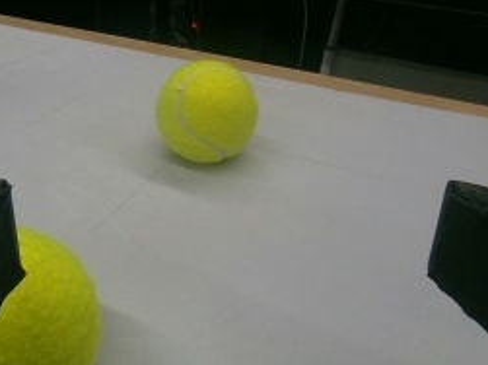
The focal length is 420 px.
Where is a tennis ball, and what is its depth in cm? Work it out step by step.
Pixel: (207, 99)
Opposite edges: (156, 111), (257, 111)
Apparent span = 257 - 156 = 101 px
True span ≈ 6.2 cm
Distance from the camera = focal length × true span / apparent span = 420 × 6.2 / 101 = 25.8 cm
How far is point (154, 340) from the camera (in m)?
0.170
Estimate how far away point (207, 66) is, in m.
0.255
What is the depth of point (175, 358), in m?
0.164
